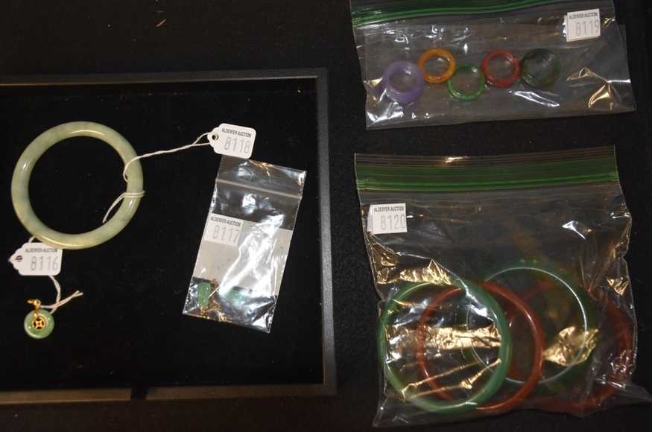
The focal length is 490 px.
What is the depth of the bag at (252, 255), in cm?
28.3
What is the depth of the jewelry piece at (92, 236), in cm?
28.6
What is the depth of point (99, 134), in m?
0.281
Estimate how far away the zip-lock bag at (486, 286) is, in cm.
27.3
